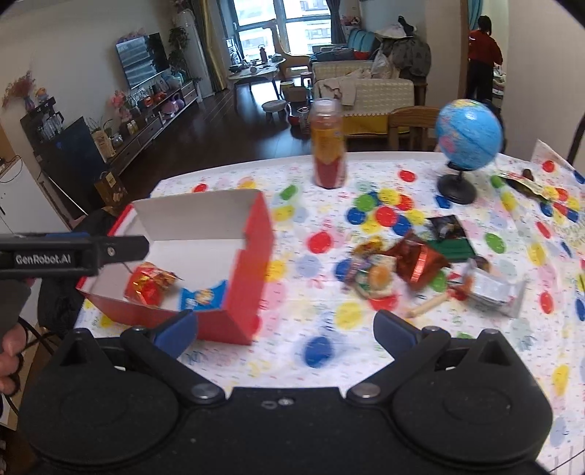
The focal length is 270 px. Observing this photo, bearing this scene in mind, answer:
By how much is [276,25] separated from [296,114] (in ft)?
8.39

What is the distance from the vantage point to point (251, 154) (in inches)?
89.89

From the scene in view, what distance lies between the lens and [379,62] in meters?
1.70

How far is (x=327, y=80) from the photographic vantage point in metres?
1.66

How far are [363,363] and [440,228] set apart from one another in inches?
10.32

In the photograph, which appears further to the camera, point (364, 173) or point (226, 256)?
point (364, 173)

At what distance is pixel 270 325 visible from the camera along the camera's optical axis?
0.38 metres

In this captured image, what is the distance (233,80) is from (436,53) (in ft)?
8.04

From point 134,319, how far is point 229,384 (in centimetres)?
17.8

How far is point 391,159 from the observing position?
61.0 centimetres

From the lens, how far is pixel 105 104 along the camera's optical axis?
222.2 centimetres

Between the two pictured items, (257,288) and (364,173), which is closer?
(257,288)

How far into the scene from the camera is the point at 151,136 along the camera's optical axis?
2.73m

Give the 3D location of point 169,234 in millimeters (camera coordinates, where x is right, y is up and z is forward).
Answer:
(-239, 30, 523)

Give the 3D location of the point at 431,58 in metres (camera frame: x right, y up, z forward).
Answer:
(1.078, 1.421, 1.446)

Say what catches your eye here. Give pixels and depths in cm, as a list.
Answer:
- box (252, 267): 37.5 cm
- red snack bag (150, 285): 39.7 cm

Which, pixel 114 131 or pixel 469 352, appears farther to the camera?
pixel 114 131

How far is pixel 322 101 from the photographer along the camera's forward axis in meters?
0.45
